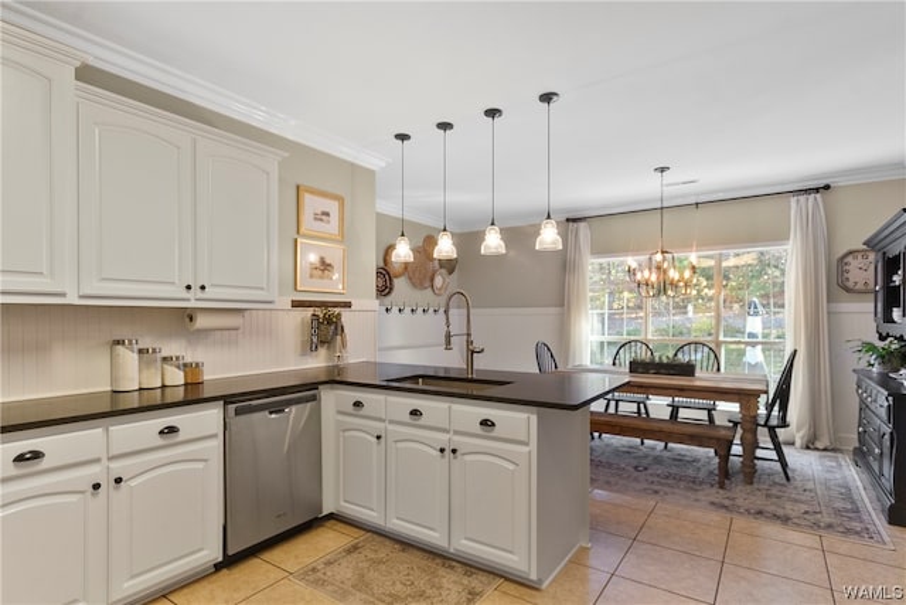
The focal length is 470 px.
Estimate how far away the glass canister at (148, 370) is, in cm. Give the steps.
Endpoints: (149, 346), (150, 389)
True size: about 22.4 cm
Size in pixels = sqrt((150 - 149)^2 + (389 - 346)^2) = 43 px
Distance from the camera = focal length * true size / size in pixels = 470 * 22.4 / 43 = 244.8 cm
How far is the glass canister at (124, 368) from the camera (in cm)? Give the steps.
Endpoints: (123, 338), (124, 392)
True size: about 27.1 cm
Size in pixels = sqrt((124 - 123)^2 + (392 - 338)^2) = 54 px
Distance from the camera = focal length * true size / size in pixels = 470 * 27.1 / 54 = 235.9 cm
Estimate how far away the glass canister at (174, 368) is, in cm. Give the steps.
Endpoints: (173, 354), (173, 386)
True size: about 17.2 cm
Size in pixels = 386 - 354 = 32 px
Distance from the camera = focal length * true size / size in pixels = 470 * 17.2 / 32 = 252.6 cm
